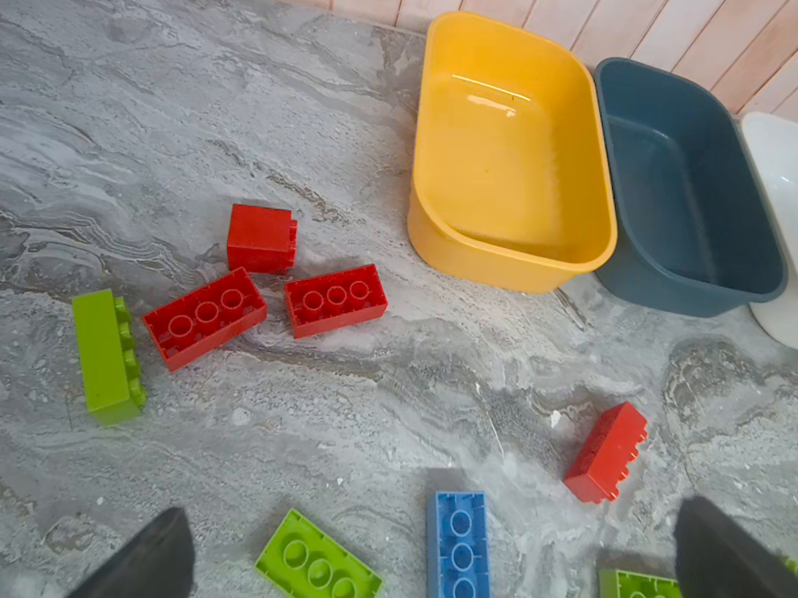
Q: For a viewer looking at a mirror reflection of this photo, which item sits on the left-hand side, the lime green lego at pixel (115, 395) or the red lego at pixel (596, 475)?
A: The red lego.
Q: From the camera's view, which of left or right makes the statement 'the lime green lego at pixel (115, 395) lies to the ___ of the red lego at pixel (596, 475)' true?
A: Left.
